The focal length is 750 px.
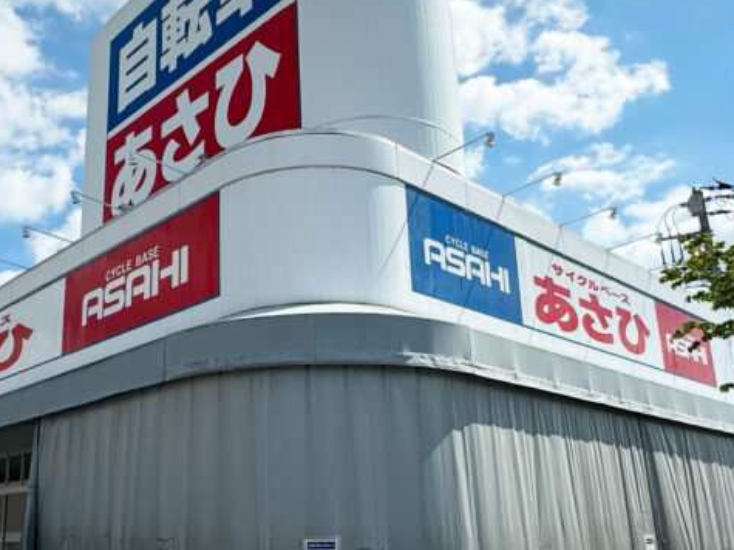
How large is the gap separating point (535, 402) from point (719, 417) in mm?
6627

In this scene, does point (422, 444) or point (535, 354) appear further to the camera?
point (535, 354)

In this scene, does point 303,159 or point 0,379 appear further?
point 0,379

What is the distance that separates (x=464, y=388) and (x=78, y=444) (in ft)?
18.2

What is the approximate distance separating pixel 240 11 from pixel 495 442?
8489 mm

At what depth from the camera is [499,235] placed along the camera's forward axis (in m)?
11.6

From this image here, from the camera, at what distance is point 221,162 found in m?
10.1

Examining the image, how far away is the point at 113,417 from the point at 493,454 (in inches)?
196

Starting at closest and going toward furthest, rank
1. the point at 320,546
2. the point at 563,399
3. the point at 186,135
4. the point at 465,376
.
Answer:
the point at 320,546
the point at 465,376
the point at 563,399
the point at 186,135

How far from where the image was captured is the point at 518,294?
1158 cm

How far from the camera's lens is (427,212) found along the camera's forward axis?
1026 cm

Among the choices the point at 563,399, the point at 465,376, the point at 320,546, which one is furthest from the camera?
the point at 563,399

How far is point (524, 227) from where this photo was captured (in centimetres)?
1227

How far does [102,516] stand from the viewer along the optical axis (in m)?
9.39

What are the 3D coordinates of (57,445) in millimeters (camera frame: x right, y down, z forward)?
(-4687, 2576, 10596)

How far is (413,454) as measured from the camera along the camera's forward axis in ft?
27.4

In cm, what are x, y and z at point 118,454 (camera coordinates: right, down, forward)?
(-336, 242, 953)

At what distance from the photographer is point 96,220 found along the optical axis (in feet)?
48.0

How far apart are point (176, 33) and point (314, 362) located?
28.3 ft

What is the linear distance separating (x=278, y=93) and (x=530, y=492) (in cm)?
693

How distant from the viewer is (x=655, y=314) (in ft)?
50.1

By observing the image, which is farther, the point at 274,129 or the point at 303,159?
the point at 274,129

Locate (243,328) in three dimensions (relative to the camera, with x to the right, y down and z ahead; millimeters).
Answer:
(-1486, 630, 8655)
